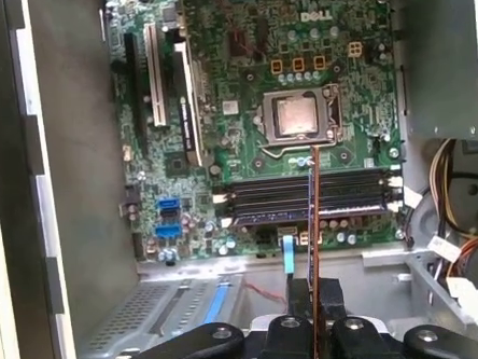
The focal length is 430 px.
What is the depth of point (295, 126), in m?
0.37
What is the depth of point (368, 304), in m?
0.40
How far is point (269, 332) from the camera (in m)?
0.12
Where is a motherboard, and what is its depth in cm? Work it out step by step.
Location: (233, 81)
Endpoints: (118, 118), (395, 97)
Size in pixels = √((395 − 118)² + (118 − 97)²) = 278 px
Real size ≈ 24.2 cm
Depth = focal length × real size / size in pixels = 430 × 24.2 / 278 = 37.4 cm
